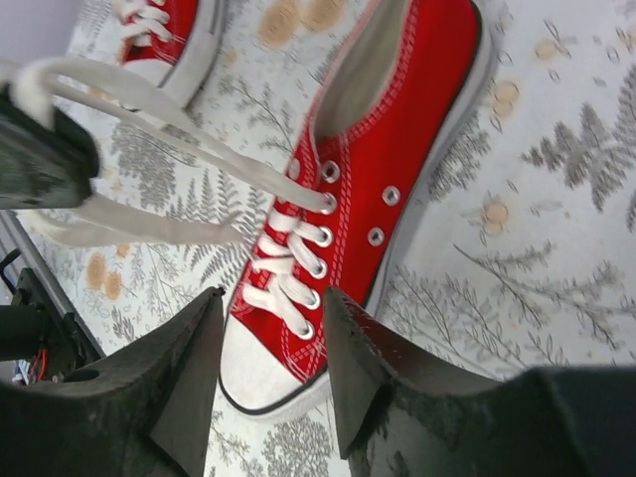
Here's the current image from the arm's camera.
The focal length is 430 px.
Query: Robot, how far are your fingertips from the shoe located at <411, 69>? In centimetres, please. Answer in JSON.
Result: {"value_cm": 11.7}
